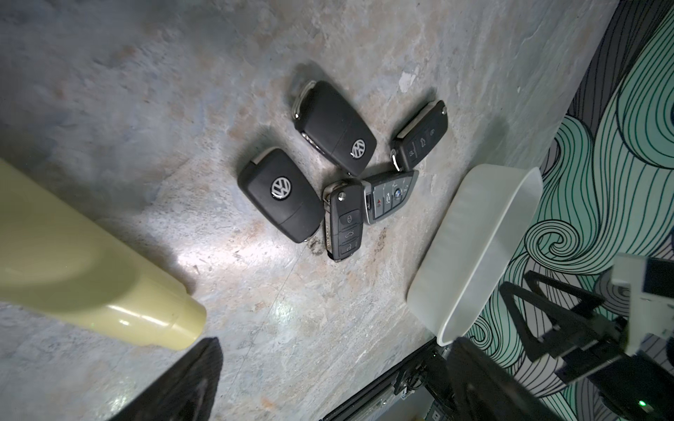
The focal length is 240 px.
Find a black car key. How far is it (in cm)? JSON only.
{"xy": [328, 123], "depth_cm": 14.4}
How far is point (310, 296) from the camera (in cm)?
21.4
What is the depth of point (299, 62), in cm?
13.5
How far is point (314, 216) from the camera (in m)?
0.163
